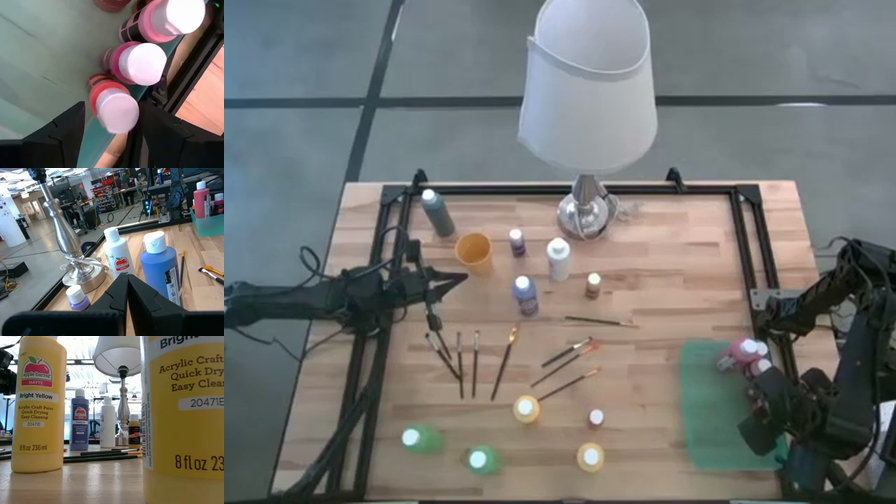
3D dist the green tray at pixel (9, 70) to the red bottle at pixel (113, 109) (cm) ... 14.5
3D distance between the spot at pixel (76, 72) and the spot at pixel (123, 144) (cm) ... 12.2
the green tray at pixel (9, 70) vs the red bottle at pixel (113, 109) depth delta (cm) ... 7.4
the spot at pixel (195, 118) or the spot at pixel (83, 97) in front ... spot at pixel (83, 97)
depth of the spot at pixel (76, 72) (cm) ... 18.6
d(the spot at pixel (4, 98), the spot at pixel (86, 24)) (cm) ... 13.2
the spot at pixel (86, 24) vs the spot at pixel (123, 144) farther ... spot at pixel (123, 144)
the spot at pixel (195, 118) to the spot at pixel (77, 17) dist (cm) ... 21.7
